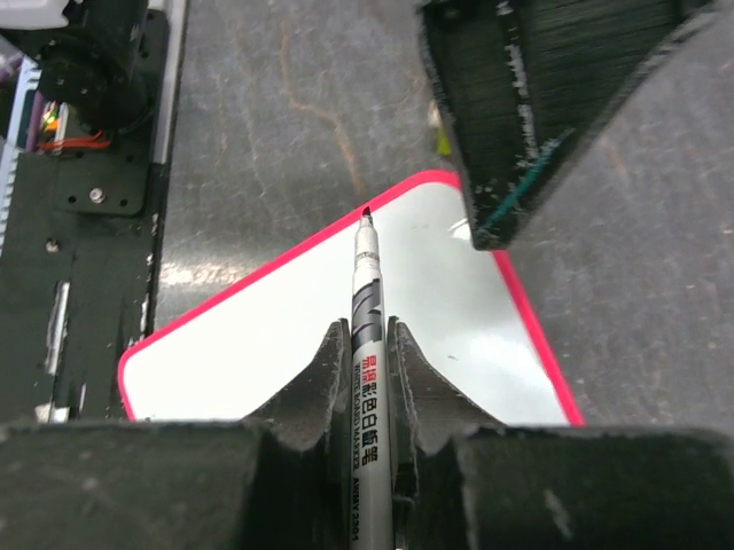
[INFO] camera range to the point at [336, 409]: 8.5 cm
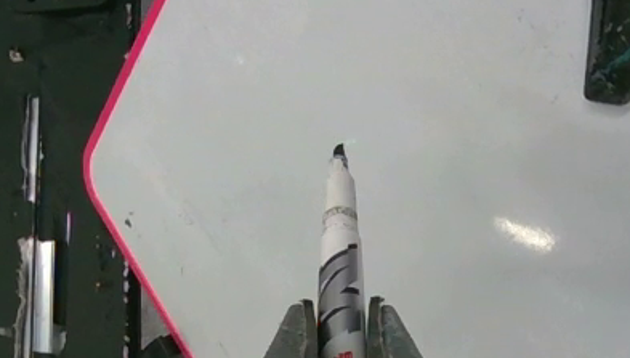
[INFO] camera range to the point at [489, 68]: 24.6 cm
